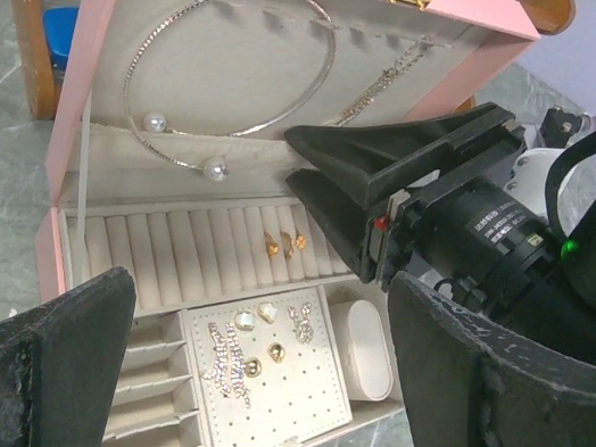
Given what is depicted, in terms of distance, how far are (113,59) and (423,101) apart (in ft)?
0.688

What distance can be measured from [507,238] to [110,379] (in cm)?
18.6

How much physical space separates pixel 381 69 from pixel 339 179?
7.3 cm

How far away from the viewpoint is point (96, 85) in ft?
0.700

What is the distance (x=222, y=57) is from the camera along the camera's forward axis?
22.8 centimetres

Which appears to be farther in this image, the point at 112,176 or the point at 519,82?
the point at 519,82

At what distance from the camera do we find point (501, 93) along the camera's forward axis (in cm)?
72.8

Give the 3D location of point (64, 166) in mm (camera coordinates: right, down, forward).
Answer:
(-115, -28, 235)

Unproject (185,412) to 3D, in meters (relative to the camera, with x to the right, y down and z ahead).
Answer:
(-0.065, 0.110, 0.282)

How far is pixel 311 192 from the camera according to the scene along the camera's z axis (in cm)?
31.4

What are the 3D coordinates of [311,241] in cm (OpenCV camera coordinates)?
(0.9, 1.4, 37.3)

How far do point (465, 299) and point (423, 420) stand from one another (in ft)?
0.455

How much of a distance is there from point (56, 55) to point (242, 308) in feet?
0.706

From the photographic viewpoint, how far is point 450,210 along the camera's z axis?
0.248 m

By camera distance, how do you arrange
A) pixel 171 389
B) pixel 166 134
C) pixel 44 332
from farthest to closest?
pixel 171 389 > pixel 166 134 > pixel 44 332

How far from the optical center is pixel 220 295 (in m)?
0.312

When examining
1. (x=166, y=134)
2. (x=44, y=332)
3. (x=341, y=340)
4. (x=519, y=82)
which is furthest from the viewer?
(x=519, y=82)

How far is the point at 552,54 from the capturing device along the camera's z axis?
0.764 metres

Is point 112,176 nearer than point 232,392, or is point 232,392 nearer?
point 112,176

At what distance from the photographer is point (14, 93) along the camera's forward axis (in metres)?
0.340

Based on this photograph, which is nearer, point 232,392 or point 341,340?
point 232,392

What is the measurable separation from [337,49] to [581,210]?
67.6cm

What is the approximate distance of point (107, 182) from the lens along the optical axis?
27.0 centimetres
